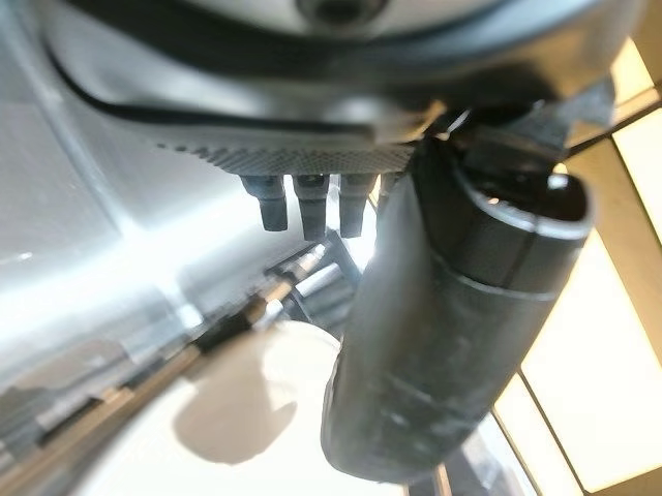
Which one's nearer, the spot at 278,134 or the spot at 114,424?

spot at 278,134

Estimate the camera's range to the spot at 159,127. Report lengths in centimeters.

7.0

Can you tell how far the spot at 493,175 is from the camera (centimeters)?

5.7

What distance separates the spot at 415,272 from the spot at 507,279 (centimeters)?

1.6

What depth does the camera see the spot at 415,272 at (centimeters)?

6.1

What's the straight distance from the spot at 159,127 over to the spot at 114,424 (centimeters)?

11.9

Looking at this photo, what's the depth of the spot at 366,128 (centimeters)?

6.8

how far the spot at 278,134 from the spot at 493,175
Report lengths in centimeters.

4.8

